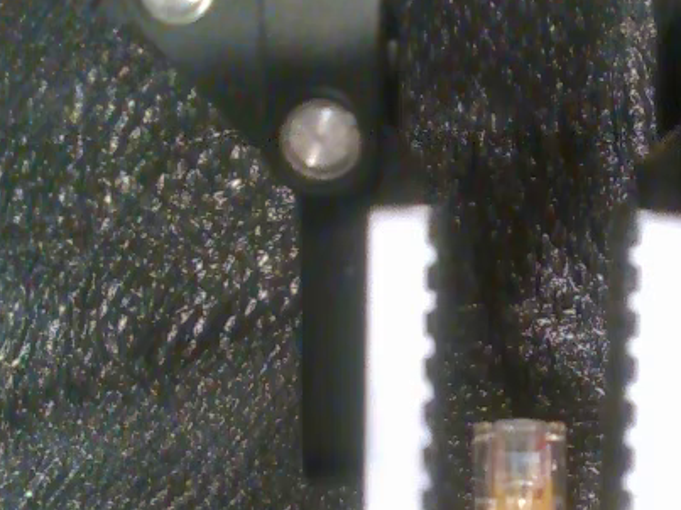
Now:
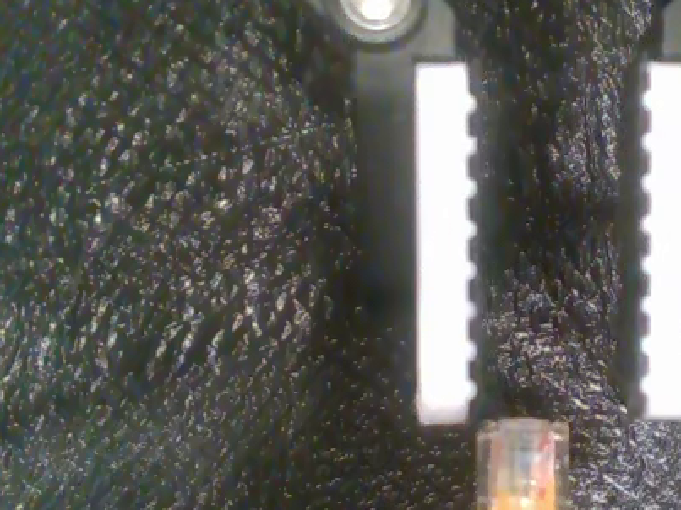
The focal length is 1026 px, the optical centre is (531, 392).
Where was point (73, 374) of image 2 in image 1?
[83, 358]
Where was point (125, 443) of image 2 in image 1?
[136, 430]
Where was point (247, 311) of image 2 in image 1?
[260, 295]
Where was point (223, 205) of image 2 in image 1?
[236, 184]
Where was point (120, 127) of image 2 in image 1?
[130, 104]
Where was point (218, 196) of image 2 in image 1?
[231, 176]
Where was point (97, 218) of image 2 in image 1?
[107, 198]
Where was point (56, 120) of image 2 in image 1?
[65, 97]
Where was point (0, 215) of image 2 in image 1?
[8, 194]
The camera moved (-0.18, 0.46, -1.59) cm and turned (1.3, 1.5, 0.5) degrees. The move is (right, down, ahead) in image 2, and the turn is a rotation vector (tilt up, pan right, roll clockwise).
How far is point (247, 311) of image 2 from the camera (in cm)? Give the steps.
In image 1: (260, 295)
Lens distortion: small
With the camera's turn undone = (260, 295) rotated by (-1.3, -1.5, -0.5) degrees = (231, 320)
Disparity in x = 231 - 247 = -16 px
Pixels from centre = 231 - 531 = -300 px
Depth = (focal length * move right - pixels from centre * move ahead) / disparity = (1026 * (-0.18) - (-300) * (-1.59)) / (-16) = (-184.68 - 477) / (-16) = -661.68 / (-16) = 41.4 cm
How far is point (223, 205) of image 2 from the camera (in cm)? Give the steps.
In image 1: (236, 184)
Lens distortion: small
With the camera's turn undone = (236, 184) rotated by (-1.3, -1.5, -0.5) degrees = (206, 209)
Disparity in x = 206 - 223 = -17 px
Pixels from centre = 206 - 531 = -325 px
Depth = (focal length * move right - pixels from centre * move ahead) / disparity = (1026 * (-0.18) - (-325) * (-1.59)) / (-17) = (-184.68 - 516.75) / (-17) = -701.43 / (-17) = 41.3 cm
